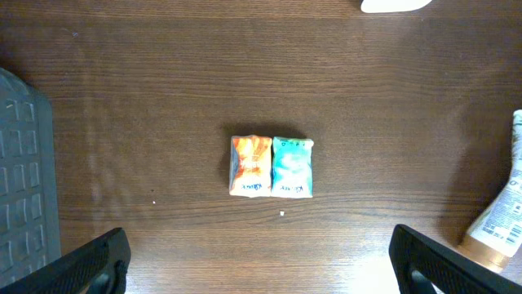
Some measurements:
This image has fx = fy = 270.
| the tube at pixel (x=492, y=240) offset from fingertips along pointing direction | 7.5 in |
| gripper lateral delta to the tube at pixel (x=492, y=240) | right by 12.1 in |
